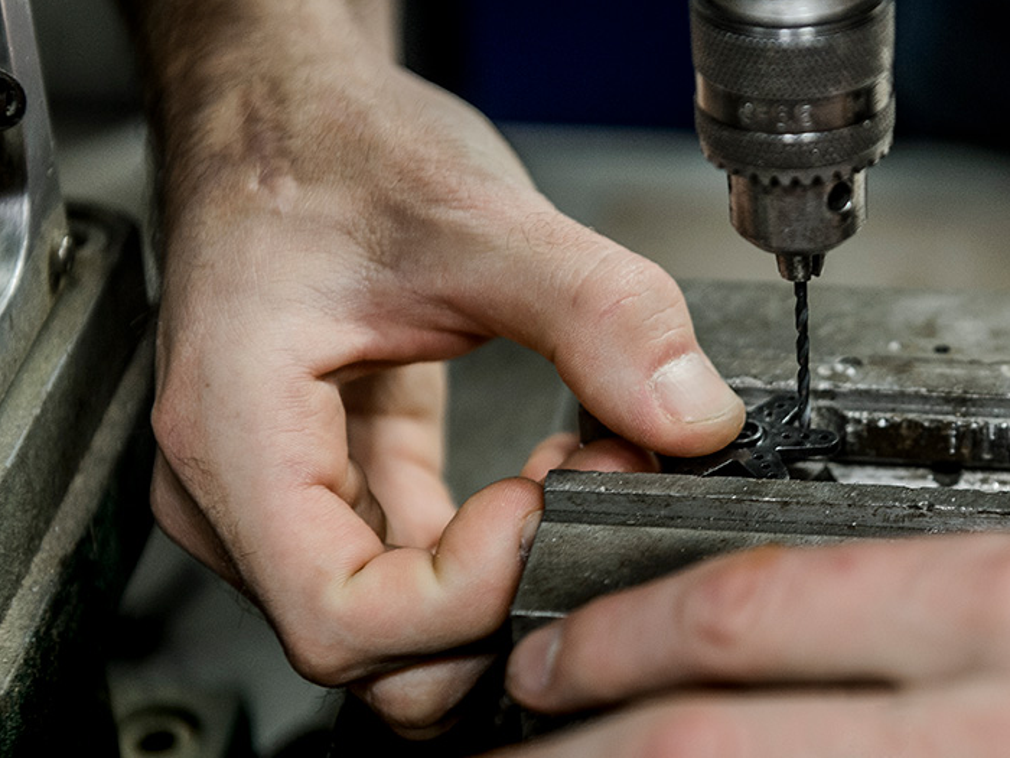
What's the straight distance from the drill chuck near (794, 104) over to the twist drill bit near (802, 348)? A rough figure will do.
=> ~90 millimetres
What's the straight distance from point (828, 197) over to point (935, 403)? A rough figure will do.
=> ~79 millimetres
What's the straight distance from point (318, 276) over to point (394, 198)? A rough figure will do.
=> ~25 millimetres
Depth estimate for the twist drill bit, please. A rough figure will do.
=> ~527 millimetres
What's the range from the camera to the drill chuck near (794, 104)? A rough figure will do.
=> ~452 millimetres
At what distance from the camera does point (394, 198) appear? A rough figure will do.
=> ~529 millimetres
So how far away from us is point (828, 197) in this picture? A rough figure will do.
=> ~472 millimetres
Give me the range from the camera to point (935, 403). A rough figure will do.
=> ~531 millimetres
